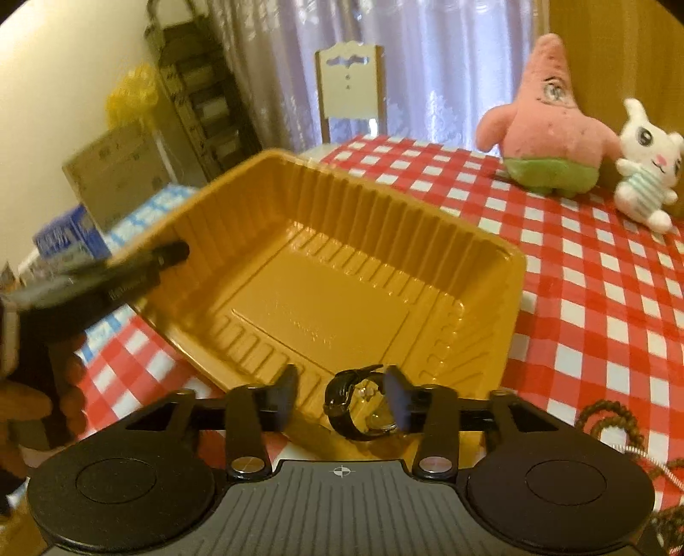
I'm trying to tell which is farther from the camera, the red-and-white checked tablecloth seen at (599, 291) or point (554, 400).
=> red-and-white checked tablecloth seen at (599, 291)
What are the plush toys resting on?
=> A red-and-white checked tablecloth.
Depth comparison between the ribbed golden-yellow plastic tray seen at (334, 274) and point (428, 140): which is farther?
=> point (428, 140)
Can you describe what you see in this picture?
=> A golden-yellow plastic tray holding a small black ring-shaped item sits on a checked tablecloth in front of my gripper, with a pink starfish plush and a white bunny plush behind it and a hand holding a black device at the left.
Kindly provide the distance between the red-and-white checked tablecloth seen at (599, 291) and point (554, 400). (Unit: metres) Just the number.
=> 0.150
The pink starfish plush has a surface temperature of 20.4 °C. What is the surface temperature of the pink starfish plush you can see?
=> 20.4 °C
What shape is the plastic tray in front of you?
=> It is rectangular with rounded corners.
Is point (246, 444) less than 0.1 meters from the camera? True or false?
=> true
